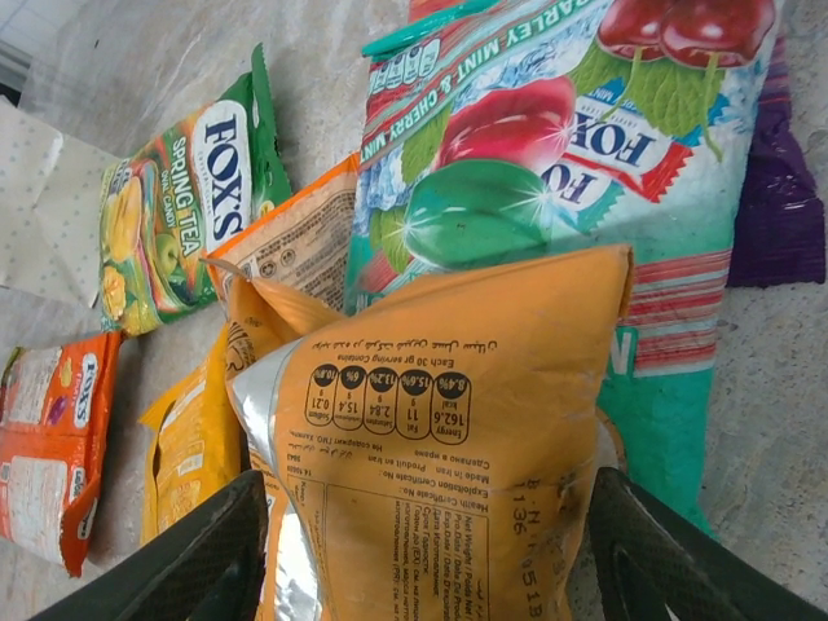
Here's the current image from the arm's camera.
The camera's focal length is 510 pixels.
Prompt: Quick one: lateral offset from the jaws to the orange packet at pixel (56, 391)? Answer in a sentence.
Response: My estimate is 0.228m to the left.

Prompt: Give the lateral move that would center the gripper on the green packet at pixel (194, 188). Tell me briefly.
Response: Roughly 0.129m to the left.

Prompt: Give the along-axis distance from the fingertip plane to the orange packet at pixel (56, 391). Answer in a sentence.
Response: The orange packet at pixel (56, 391) is 0.183m ahead.

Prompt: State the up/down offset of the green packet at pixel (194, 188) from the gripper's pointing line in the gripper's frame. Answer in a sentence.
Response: Offset is 0.012m up.

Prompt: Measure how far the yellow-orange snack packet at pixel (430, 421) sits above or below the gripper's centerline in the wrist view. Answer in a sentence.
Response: Nudge it 0.015m up.

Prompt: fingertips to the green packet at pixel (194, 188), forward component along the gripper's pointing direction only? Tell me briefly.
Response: 0.210m more.

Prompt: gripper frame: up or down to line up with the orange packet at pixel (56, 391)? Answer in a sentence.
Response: Shift down.

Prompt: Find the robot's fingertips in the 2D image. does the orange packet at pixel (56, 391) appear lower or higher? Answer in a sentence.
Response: The orange packet at pixel (56, 391) is higher in the 2D image.

